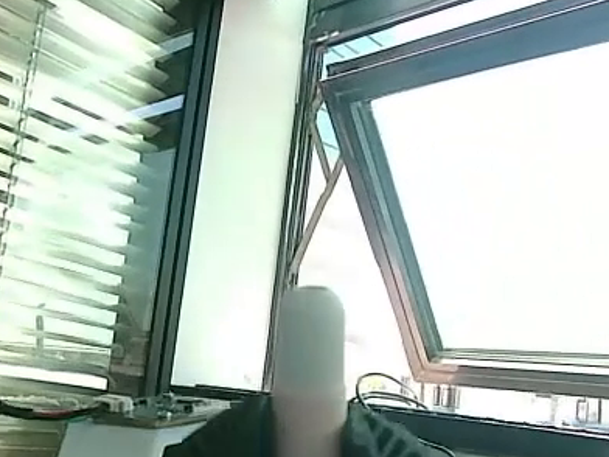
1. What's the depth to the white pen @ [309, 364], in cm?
~12.3 cm.
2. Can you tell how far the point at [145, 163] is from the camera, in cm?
~82.1 cm.
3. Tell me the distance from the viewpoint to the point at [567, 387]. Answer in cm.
~87.6 cm.
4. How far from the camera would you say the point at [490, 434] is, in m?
~0.456 m.
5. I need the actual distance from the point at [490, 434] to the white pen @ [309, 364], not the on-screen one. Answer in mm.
~374 mm.
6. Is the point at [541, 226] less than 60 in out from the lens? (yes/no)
Yes.
